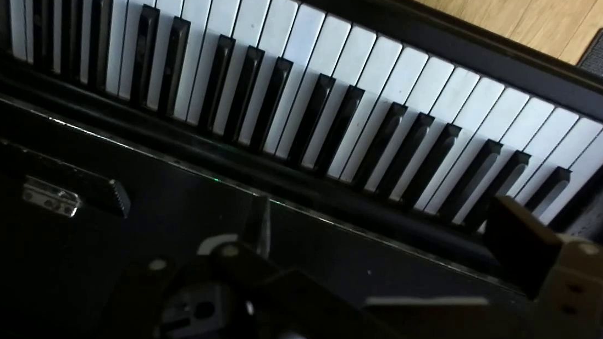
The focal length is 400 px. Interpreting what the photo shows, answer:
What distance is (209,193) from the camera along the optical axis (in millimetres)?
354

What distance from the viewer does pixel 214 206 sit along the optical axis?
355mm

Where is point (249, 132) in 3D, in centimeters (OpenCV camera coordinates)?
(-5.1, -3.7, 39.5)

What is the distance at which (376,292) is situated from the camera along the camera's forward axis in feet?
1.326

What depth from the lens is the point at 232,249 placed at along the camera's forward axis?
0.378 ft

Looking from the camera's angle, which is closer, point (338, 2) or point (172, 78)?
point (338, 2)

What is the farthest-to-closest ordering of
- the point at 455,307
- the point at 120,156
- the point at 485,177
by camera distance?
the point at 485,177, the point at 120,156, the point at 455,307

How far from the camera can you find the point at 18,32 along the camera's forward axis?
0.382 m

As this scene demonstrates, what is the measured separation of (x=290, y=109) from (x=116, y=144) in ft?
0.517

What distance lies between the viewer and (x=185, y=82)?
37.9cm

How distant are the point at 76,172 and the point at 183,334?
0.771ft

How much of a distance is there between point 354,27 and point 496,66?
0.128m

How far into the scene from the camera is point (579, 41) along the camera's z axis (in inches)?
37.41

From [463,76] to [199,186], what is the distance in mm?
244

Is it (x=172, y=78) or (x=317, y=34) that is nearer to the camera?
(x=317, y=34)

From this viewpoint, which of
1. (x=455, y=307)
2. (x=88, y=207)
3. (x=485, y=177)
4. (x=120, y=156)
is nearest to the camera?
(x=455, y=307)

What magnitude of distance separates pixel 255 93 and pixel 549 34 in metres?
0.887

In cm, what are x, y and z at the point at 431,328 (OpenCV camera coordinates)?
(2.8, 3.5, 8.8)

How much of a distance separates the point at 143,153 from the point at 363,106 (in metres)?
0.201

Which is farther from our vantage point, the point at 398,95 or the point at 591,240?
the point at 591,240

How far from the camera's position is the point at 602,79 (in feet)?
1.200

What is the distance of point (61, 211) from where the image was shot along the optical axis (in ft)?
1.093

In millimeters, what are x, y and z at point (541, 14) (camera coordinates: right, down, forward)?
(553, -358, 934)
